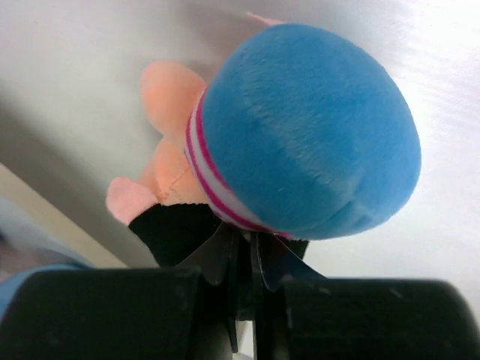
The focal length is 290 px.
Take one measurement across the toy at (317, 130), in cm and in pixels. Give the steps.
True size ≈ 11.5 cm
Edge pixels: (148, 116), (418, 139)
Size in the image = √((418 - 148)² + (139 - 116)²) = 271 px
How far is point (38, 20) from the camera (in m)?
0.17
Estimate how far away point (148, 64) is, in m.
0.17
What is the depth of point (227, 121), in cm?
8.6
